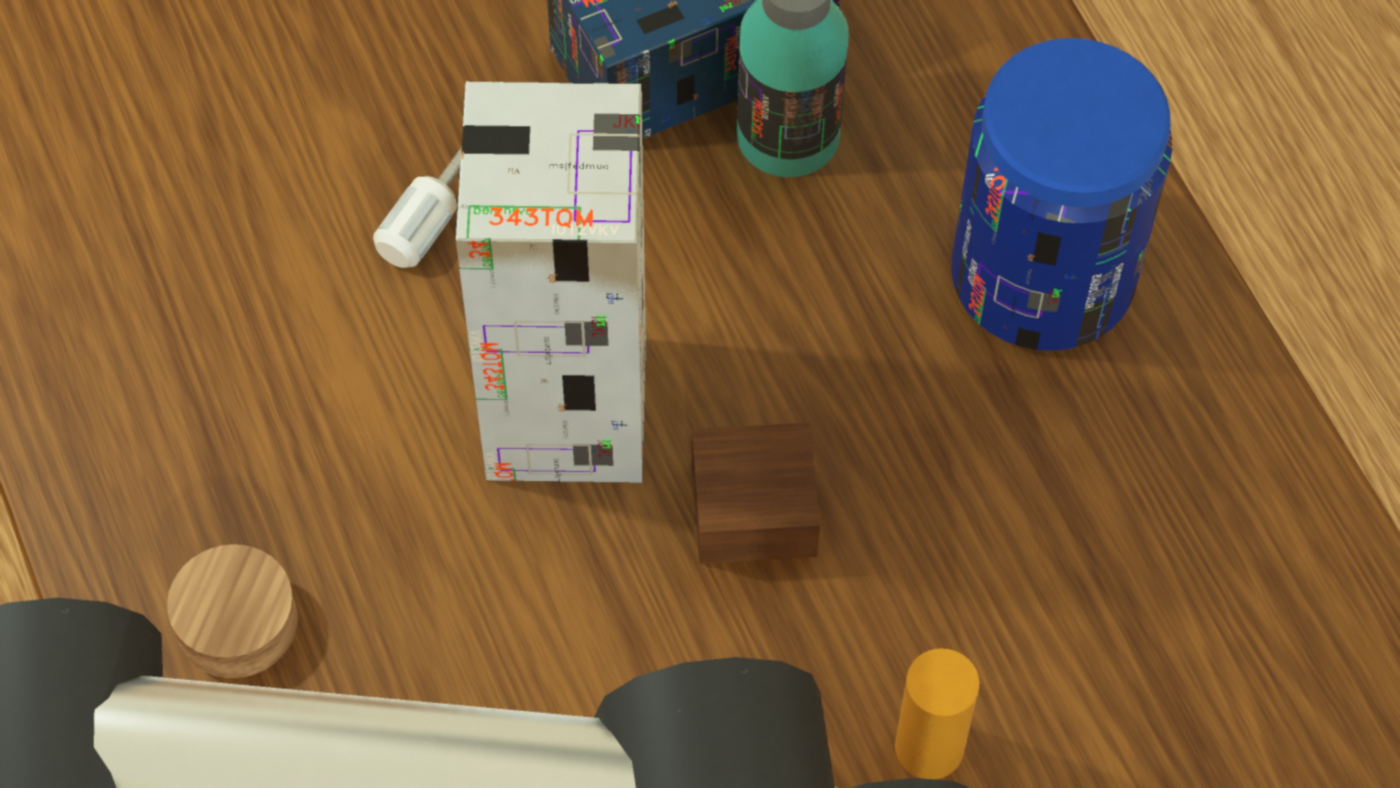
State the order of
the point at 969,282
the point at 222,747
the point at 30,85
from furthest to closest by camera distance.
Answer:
1. the point at 30,85
2. the point at 969,282
3. the point at 222,747

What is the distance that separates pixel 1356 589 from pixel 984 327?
198 millimetres

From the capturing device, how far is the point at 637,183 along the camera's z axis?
3.587ft

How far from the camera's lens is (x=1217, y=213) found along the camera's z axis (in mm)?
2359

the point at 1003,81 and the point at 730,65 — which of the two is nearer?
the point at 1003,81

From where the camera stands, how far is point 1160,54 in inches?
95.88

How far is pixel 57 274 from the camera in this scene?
1.303 m

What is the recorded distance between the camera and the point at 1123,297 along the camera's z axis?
126.7 centimetres

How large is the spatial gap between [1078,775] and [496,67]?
43.6 centimetres

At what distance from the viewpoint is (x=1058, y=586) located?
123.2 centimetres

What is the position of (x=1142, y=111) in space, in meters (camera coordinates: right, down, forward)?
(0.183, -0.117, 1.191)

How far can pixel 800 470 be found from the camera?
1.224 meters

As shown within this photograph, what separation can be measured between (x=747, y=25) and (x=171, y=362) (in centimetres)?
29.6

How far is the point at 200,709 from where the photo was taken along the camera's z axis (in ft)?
2.839

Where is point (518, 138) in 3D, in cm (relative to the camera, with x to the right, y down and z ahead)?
(-6.9, -9.8, 110.2)

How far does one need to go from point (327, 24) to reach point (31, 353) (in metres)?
0.217

